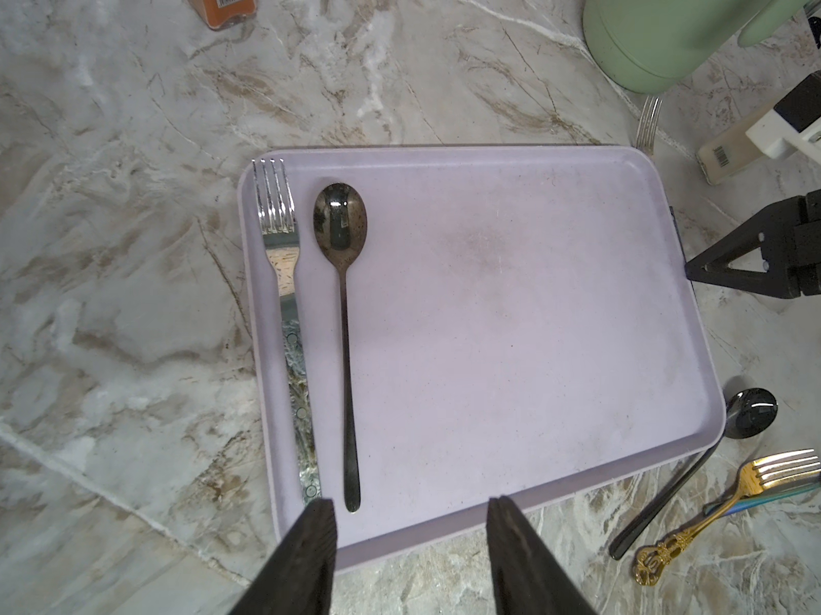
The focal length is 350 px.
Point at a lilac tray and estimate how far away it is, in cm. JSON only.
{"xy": [535, 383], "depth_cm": 27.2}
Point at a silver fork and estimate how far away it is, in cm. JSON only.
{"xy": [652, 105], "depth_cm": 36.7}
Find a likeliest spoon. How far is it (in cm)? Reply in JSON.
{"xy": [340, 212], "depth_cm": 24.1}
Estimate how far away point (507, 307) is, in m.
0.277
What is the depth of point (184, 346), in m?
0.219
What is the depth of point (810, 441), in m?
0.344
